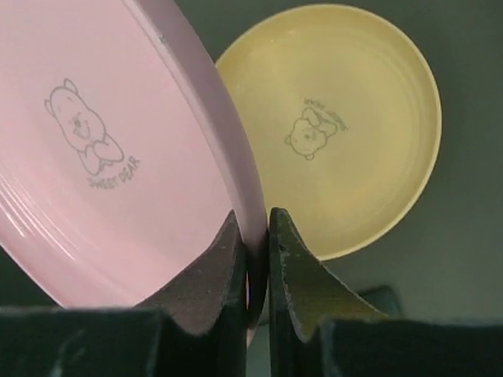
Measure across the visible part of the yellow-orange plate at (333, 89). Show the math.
Physical size ~ 18.6 cm
Edges: (303, 7), (382, 234)
Apparent size = sqrt((382 - 303)**2 + (234 - 7)**2) = 240 px
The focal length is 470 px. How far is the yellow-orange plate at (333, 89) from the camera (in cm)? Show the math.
Distance = focal length * physical size / apparent size = 470 * 18.6 / 240 = 36.4 cm
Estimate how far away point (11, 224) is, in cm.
22.1
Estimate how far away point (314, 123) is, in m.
0.372
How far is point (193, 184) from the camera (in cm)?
15.7
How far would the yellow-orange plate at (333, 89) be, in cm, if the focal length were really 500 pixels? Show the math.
Distance = focal length * physical size / apparent size = 500 * 18.6 / 240 = 38.8 cm
